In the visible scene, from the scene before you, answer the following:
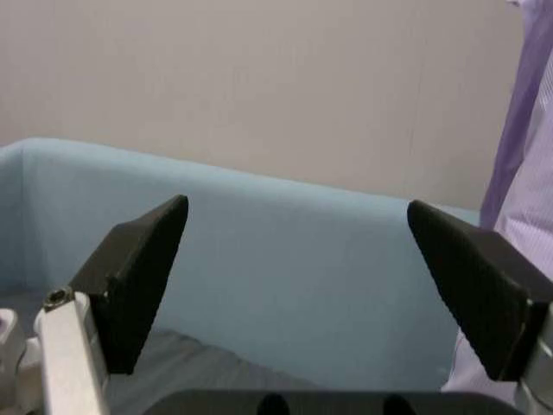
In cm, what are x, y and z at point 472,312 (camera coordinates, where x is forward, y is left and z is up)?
(9.0, -6.4, -2.4)

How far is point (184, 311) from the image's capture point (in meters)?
0.79

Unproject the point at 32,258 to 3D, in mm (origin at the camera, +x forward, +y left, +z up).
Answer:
(1026, 886, -129)

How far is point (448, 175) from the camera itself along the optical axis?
69.3cm

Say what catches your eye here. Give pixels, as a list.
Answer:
- shirt (518, 199)

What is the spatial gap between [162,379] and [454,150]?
801 millimetres

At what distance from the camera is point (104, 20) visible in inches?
34.38

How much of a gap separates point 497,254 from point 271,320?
2.179 ft

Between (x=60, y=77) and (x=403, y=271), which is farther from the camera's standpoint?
(x=60, y=77)

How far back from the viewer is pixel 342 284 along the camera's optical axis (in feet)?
2.16

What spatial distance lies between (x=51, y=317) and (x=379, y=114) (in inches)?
29.45

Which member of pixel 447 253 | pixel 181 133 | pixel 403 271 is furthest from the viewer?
pixel 181 133

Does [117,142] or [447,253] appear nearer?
[447,253]

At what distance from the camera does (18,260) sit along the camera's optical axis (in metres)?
1.01

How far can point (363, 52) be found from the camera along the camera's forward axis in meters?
0.69

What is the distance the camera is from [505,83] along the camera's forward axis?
2.044 feet

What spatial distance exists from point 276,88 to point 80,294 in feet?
2.43

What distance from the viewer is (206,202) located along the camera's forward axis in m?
0.76
